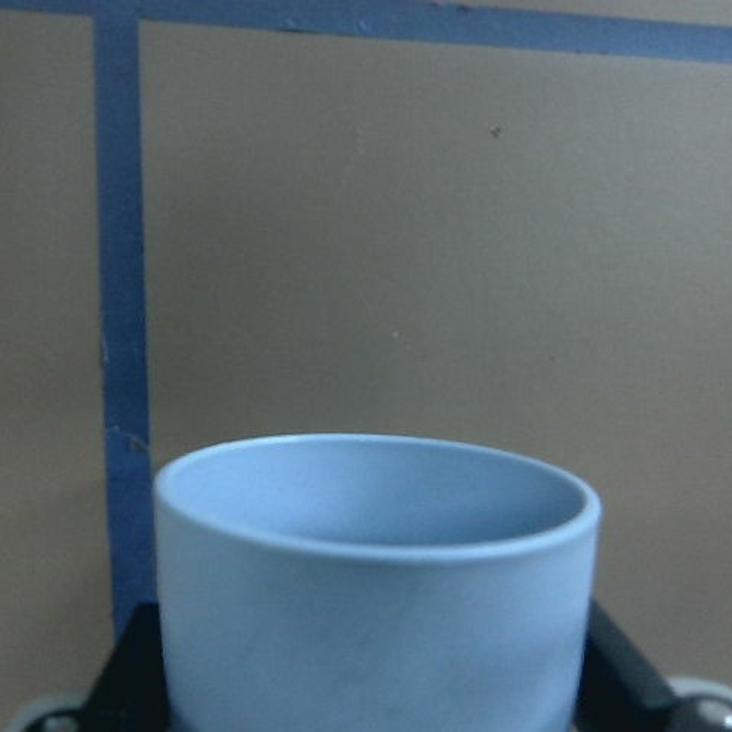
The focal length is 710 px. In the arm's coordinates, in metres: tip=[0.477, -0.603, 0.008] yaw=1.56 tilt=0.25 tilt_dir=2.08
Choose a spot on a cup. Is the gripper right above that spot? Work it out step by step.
Cup: pixel (360, 583)
Going straight down, the gripper lands at: (343, 602)
Error right in the image ≈ -0.016 m, ignoring height (the point only appears right of the landing spot because of the viewpoint)
Error up in the image ≈ 0.026 m
Image right, in the arm's axes = (cos(yaw), sin(yaw)) = (cos(1.56), sin(1.56)) = (0.011, 1.000)
Image up, in the arm's axes = (-sin(yaw), cos(yaw)) = (-1.000, 0.011)
Move = error right × image right + error up × image up = -0.016 × (0.011, 1.000) + 0.026 × (-1.000, 0.011) = (-0.026, -0.016) m
Target = tip + move = (0.477, -0.603) + (-0.026, -0.016) = (0.451, -0.619) m
Length of the move = √((-0.026)² + (-0.016)²) = 0.031 m
Lined up (within 0.02 m)? 0.031 ≥ 0.02, so no
